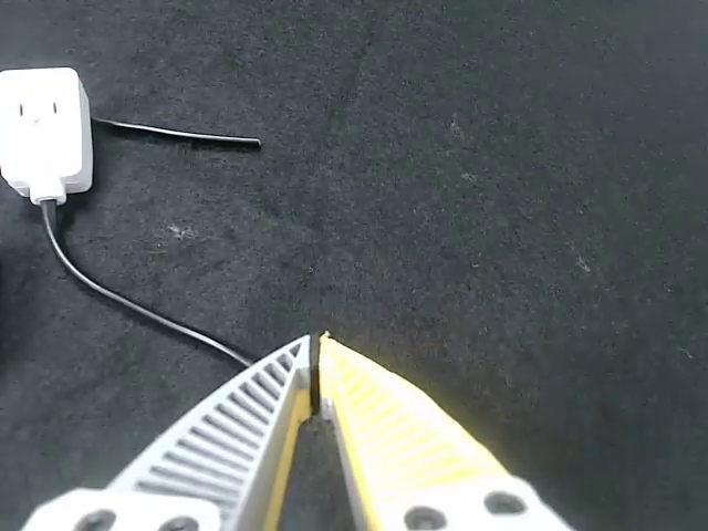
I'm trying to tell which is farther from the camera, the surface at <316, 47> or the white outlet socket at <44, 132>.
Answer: surface at <316, 47>
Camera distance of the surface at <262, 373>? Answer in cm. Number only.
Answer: 11.2
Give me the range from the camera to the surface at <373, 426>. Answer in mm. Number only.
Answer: 97
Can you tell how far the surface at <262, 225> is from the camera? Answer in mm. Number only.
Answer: 208
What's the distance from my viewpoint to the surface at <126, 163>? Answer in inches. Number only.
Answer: 8.5
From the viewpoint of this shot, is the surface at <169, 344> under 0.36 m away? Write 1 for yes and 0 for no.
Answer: 1
